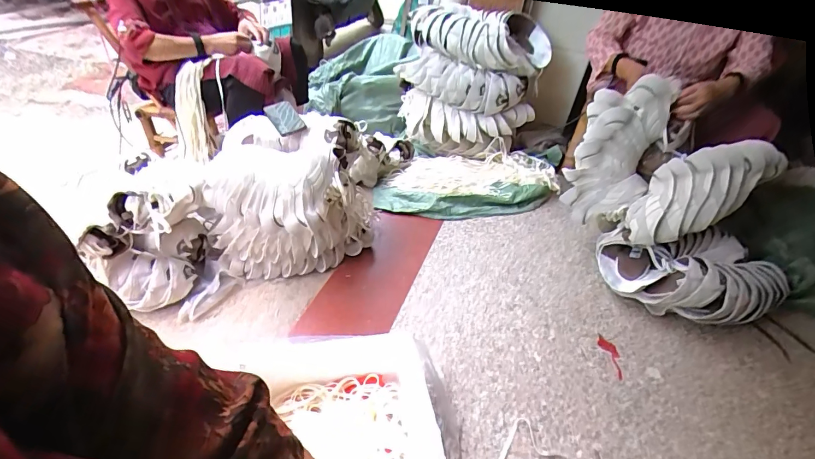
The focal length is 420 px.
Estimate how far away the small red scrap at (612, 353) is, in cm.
101.9
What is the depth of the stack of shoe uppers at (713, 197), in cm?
107.3
